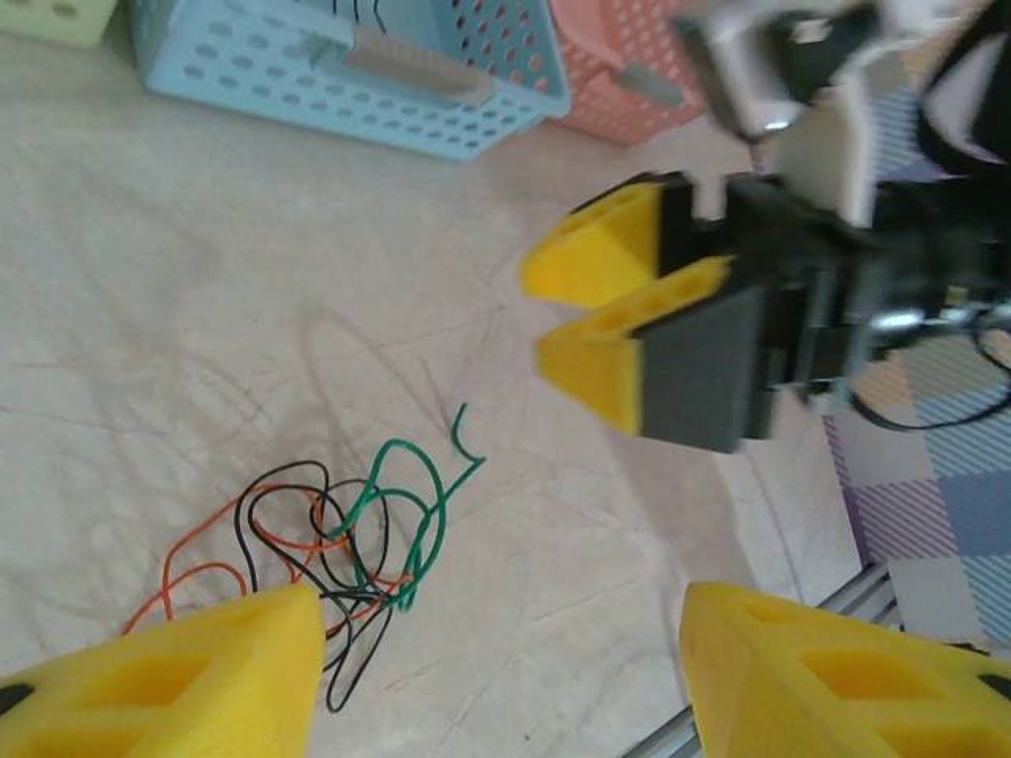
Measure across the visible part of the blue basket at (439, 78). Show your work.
Physical size ≈ 21.1 cm
Edge pixels: (144, 79), (566, 79)
Apparent size = 566 - 144 = 422 px
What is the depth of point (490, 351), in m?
0.374
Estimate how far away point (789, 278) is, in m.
0.168
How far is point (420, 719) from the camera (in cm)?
28.6
